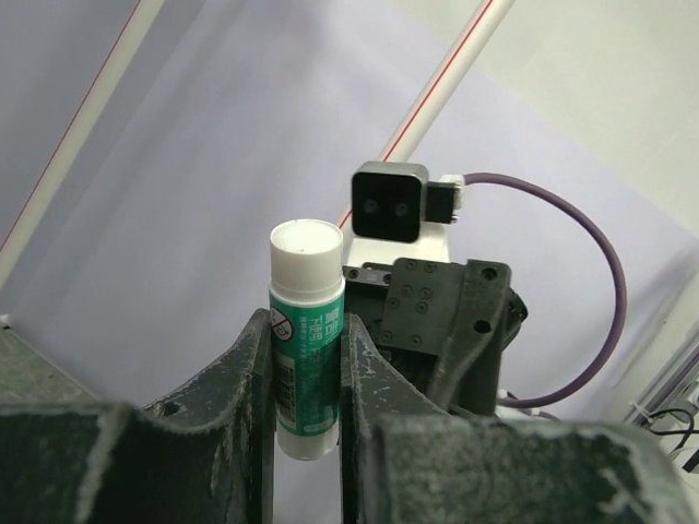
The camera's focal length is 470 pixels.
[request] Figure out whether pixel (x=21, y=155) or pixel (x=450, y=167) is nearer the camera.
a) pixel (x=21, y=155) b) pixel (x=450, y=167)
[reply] a) pixel (x=21, y=155)
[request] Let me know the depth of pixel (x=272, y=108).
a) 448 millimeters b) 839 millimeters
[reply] b) 839 millimeters
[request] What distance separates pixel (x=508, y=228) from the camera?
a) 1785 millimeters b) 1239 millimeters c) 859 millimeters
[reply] c) 859 millimeters
